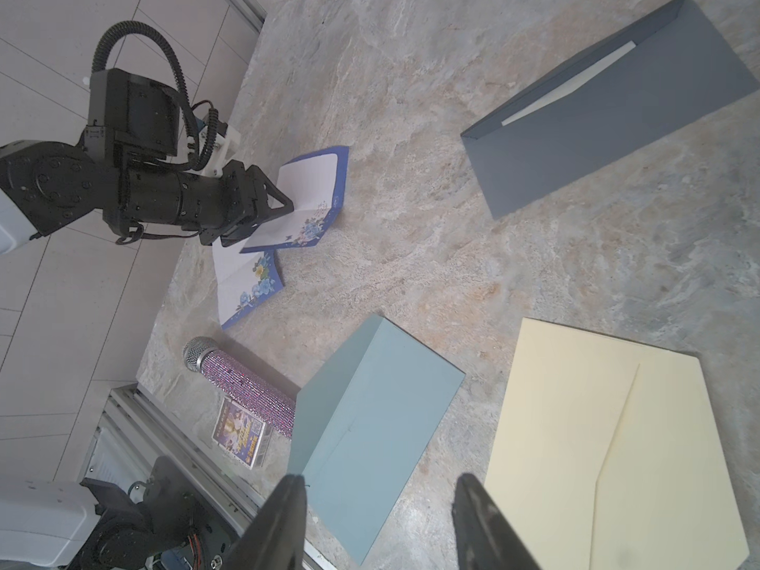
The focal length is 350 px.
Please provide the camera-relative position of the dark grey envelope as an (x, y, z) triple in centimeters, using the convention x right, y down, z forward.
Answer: 27.6, -18.0, 31.6
